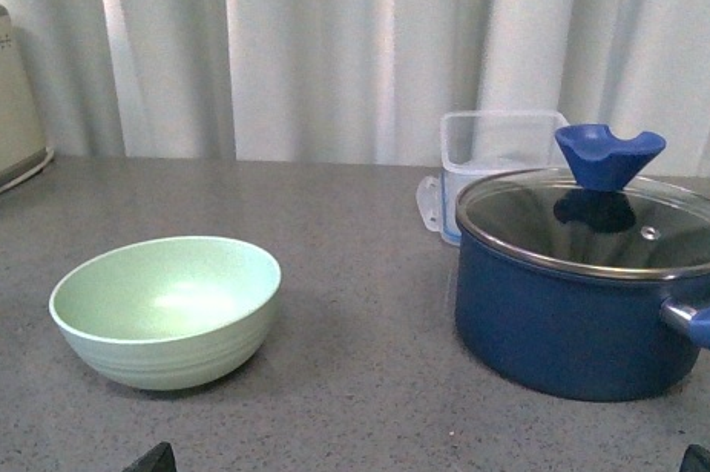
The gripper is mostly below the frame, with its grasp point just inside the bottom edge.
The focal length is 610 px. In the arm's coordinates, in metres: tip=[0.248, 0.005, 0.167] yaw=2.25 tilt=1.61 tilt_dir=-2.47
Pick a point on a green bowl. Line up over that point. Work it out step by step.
Green bowl: pixel (161, 314)
Where the gripper would land: below the picture
Offset right in the picture ≈ -0.155 m
Offset up in the picture ≈ 0.302 m
Picture right, in the arm's axes = (cos(yaw), sin(yaw)) = (cos(2.25), sin(2.25)) = (-0.628, 0.778)
Picture up, in the arm's axes = (-sin(yaw), cos(yaw)) = (-0.778, -0.628)
Move = offset right × picture right + offset up × picture up = -0.155 × (-0.628, 0.778) + 0.302 × (-0.778, -0.628) = (-0.138, -0.310) m
Goal = tip + move = (0.248, 0.005) + (-0.138, -0.310) = (0.110, -0.305) m
Distance to move = √((-0.138)² + (-0.310)²) = 0.339 m
Lined up already (within 0.02 m)? 0.339 ≥ 0.02, so no
